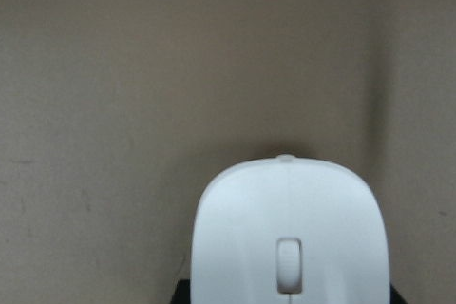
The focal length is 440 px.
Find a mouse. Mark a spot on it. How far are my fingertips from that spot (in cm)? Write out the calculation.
Where the fingertips would meet: pixel (283, 303), depth ≈ 16.0 cm
Mouse: pixel (291, 262), depth ≈ 12.6 cm
Ahead = object depth - fingertip depth = 12.6 - 16.0 = -3.4 cm
Right of the fingertips ≈ 0.0 cm
Down from the fingertips ≈ -2.5 cm
Distance = √(ahead² + right² + down²) = √((-3.4)² + 0.0² + (-2.5)²) = 4.2 cm
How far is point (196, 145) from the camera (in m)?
0.14
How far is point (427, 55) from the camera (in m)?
0.13
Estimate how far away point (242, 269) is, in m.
0.13
